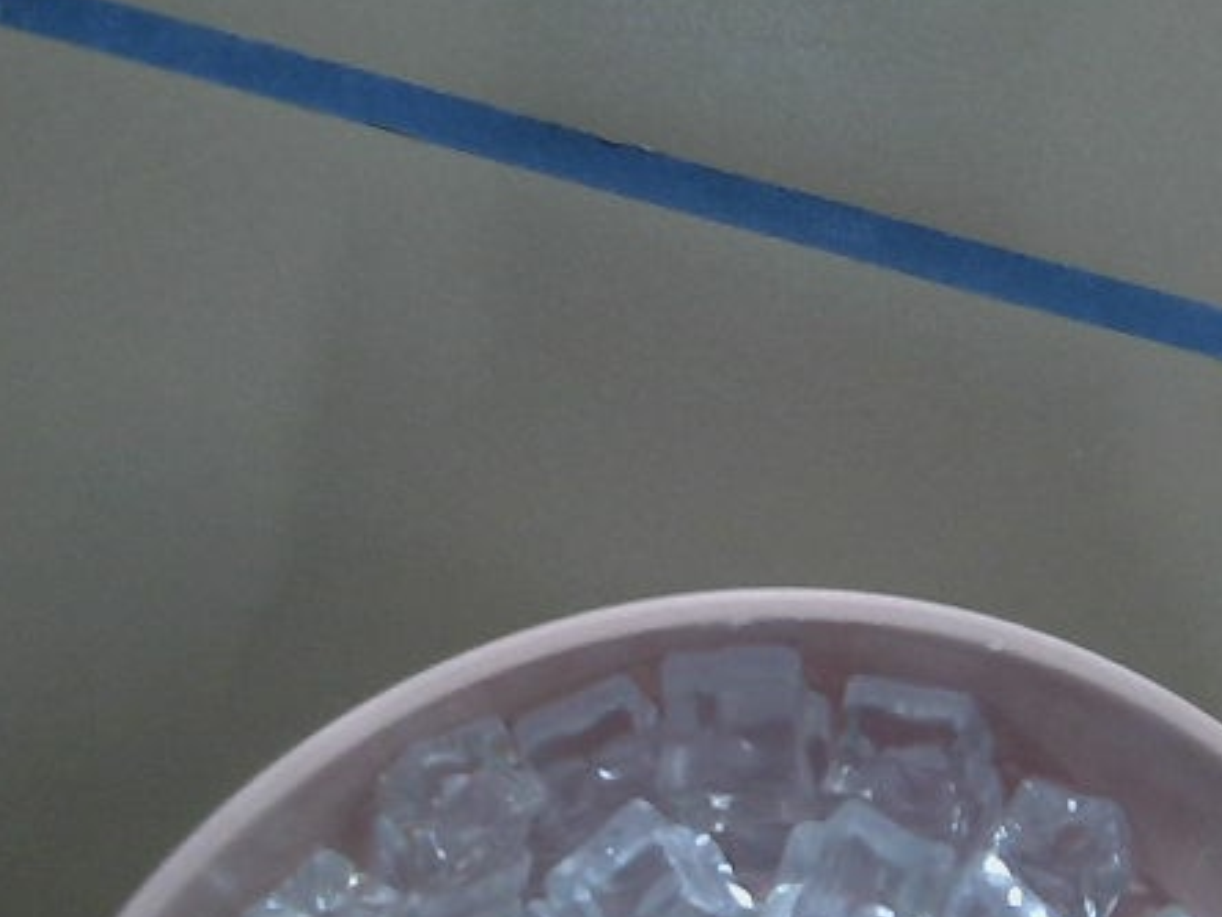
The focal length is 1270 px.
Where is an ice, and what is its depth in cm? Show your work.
Location: (912, 750)
Edge pixels: (840, 740), (998, 777)
Span in the image = √((998 - 840)² + (777 - 740)²) = 162 px
Physical span ≈ 2.7 cm
Distance from the camera = focal length × physical span / span in the image = 1270 × 2.7 / 162 = 21.2 cm
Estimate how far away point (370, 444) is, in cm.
24.9
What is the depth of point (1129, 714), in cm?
16.8
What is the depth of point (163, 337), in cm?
24.6
